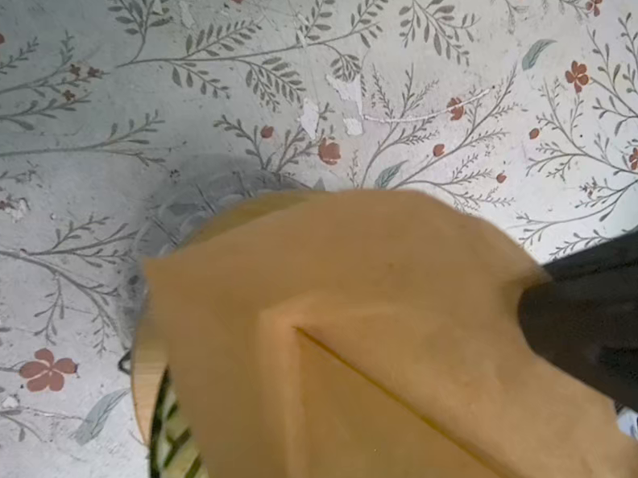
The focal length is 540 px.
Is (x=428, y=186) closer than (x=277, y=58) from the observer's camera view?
No

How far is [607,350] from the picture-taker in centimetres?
8.9

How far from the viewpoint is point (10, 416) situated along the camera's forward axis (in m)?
0.248

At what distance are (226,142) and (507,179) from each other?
0.168 metres

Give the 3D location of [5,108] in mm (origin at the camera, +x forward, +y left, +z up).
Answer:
(239, 119, 47)

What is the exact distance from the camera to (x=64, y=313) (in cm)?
25.1

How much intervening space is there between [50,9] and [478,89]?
0.210 m

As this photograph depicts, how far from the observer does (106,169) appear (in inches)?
9.92

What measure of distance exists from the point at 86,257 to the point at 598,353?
0.219 m

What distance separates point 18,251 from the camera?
0.802 ft

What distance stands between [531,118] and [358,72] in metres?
0.119

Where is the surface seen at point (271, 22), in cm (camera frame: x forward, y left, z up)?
(27.0, 2.0, 9.6)

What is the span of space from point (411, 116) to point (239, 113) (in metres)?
0.092

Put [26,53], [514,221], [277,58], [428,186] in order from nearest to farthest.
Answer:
[26,53] → [277,58] → [428,186] → [514,221]

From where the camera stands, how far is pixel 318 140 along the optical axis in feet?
0.923

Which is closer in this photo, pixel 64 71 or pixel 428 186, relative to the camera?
pixel 64 71

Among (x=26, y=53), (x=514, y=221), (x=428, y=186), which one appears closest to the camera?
(x=26, y=53)

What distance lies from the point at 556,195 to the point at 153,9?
0.248m

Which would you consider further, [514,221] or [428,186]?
[514,221]

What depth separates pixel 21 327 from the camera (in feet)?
0.809

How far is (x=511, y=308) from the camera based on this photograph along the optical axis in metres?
0.109

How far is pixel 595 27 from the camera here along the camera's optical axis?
0.336m

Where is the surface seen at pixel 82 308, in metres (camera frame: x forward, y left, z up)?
(0.253, 0.098, -0.028)
